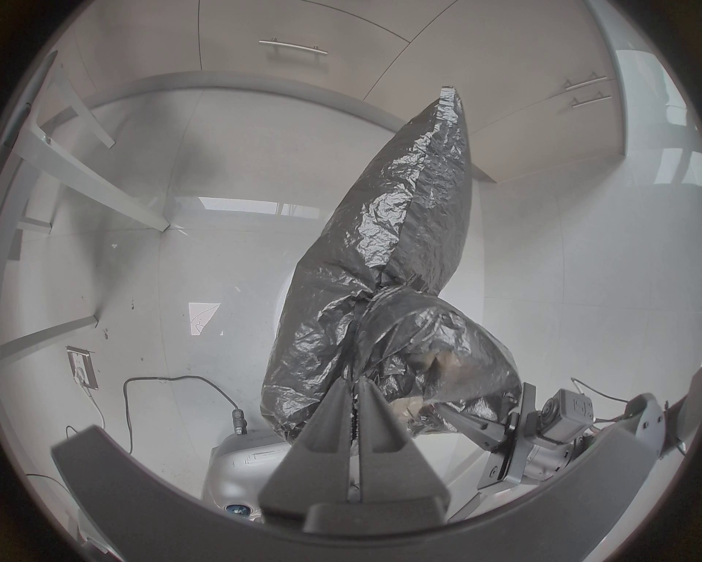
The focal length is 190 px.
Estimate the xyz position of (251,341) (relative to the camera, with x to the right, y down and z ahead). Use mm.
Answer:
(-245, 148, 420)

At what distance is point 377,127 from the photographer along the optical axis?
22.43 inches

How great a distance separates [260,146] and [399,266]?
0.543m

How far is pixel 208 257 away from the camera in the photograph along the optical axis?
377 mm

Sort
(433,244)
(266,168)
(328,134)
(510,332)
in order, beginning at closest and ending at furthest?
(433,244), (266,168), (328,134), (510,332)

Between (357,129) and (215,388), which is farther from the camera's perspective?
(357,129)

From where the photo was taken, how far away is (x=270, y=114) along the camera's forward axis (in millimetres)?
415

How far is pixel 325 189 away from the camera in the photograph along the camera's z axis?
19.57 inches

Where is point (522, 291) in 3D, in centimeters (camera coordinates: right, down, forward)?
(78.5, 4.5, 68.1)

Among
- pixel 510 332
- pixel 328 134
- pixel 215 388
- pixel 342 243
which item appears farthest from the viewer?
pixel 510 332

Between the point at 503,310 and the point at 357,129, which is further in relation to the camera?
the point at 503,310

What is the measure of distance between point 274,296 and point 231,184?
0.997 ft

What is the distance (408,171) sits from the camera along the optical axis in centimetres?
8.9

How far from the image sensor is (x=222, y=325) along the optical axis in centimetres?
39.1

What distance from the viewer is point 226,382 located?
1.277 feet

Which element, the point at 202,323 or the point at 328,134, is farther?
the point at 328,134

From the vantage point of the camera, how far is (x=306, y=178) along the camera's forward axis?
0.472 meters

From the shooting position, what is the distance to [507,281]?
2.461 feet

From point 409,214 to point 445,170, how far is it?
4.2 centimetres

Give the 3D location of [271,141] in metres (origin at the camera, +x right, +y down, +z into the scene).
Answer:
(-0.218, -0.386, 0.425)

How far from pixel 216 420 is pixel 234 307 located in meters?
0.327

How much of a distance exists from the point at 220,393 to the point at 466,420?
20.80 inches

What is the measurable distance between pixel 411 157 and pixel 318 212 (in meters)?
0.436
